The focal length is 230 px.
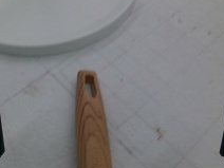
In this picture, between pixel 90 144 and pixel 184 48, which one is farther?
pixel 184 48

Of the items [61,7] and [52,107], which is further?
[61,7]

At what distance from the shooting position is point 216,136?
17.6cm

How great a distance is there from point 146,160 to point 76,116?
0.058 metres

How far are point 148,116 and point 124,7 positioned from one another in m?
0.116

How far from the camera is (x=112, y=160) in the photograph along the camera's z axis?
0.160 m

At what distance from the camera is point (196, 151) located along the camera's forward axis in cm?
16.9

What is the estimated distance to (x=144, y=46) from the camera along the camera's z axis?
0.220 meters

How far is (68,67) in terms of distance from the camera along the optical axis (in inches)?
7.90

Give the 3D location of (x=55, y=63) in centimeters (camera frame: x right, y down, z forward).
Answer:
(-5.1, -1.8, 20.2)

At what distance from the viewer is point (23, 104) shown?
178 millimetres

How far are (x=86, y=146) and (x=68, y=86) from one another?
6.2 centimetres

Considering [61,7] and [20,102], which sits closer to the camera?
[20,102]

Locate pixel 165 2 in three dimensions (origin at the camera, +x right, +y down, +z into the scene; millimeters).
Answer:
(56, -86, 256)

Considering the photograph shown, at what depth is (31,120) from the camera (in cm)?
17.0

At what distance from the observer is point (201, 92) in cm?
19.7

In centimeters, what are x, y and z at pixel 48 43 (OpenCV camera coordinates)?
(-5.6, -3.5, 20.0)

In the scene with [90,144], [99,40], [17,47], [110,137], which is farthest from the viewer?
[99,40]

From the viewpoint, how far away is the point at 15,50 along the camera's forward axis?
0.199 m

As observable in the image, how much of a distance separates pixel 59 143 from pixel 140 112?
0.217ft

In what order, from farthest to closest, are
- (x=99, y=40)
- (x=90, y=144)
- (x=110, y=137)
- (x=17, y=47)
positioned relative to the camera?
(x=99, y=40), (x=17, y=47), (x=110, y=137), (x=90, y=144)

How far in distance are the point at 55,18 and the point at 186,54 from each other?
126 millimetres

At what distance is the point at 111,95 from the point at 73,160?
61mm
